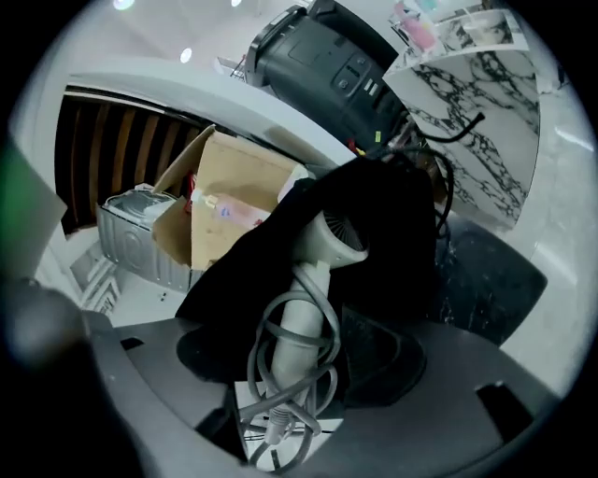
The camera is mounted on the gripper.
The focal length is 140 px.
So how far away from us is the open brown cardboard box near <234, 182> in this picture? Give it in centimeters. Roughly 37.4 centimeters.
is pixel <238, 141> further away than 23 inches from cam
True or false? False.
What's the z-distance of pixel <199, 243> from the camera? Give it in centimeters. Roughly 45.0 centimeters.
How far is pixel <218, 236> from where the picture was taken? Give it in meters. Roughly 0.459 meters.
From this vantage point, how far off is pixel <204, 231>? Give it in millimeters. Roughly 429 millimeters.
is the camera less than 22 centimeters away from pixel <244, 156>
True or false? False.
